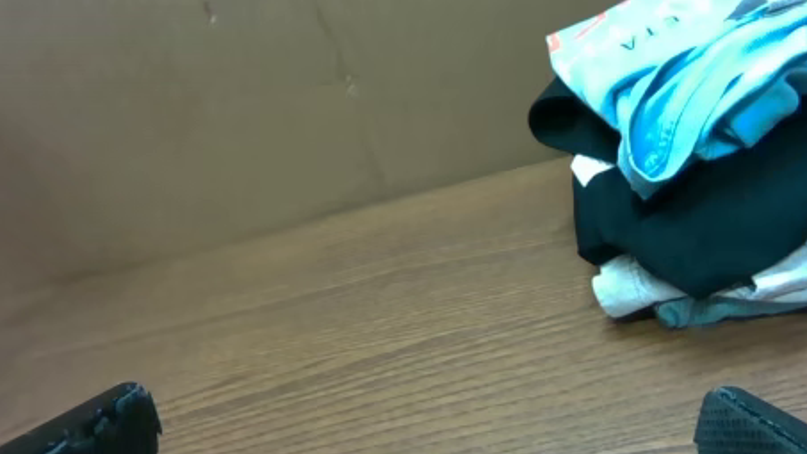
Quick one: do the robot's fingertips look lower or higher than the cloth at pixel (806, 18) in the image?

lower

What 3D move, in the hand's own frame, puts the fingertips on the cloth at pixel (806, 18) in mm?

196 millimeters to the right / 35 millimeters up / 240 millimeters forward

